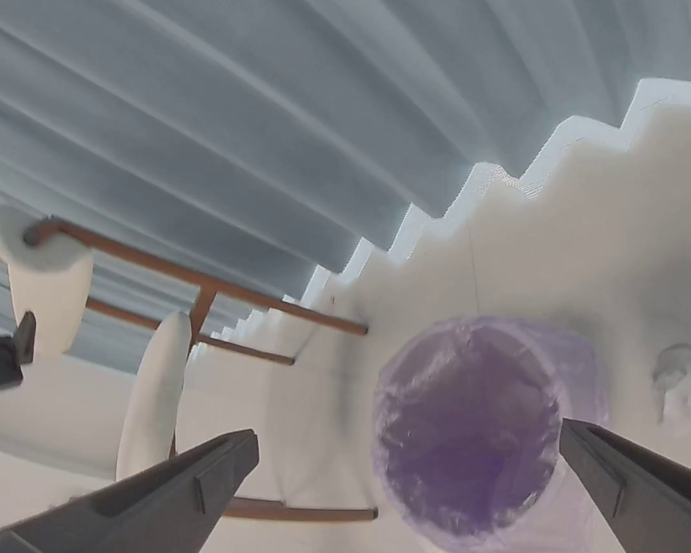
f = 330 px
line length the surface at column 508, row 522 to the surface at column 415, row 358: 187 millimeters.
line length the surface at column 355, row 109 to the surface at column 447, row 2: 227 millimeters.
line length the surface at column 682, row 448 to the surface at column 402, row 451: 359 millimeters.
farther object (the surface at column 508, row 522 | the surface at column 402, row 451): The surface at column 402, row 451.
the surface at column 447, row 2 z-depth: 376 millimeters.
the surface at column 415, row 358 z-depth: 353 millimeters.
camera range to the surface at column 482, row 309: 588 millimeters.
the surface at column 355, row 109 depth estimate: 540 millimeters.
